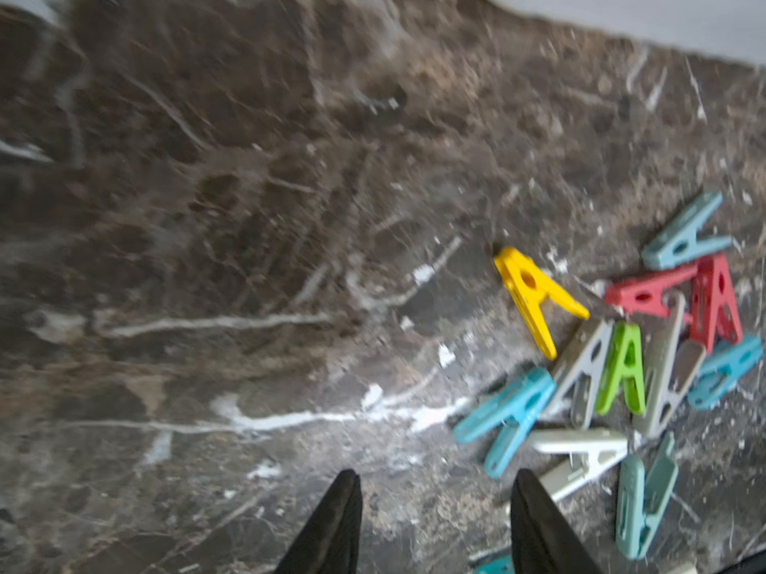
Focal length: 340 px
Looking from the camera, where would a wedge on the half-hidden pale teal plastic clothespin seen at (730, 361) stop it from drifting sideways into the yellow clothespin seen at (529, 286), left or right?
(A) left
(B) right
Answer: A
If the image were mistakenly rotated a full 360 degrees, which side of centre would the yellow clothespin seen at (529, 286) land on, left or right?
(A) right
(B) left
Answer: A
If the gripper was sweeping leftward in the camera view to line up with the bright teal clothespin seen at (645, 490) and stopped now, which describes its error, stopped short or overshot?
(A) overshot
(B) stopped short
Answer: A
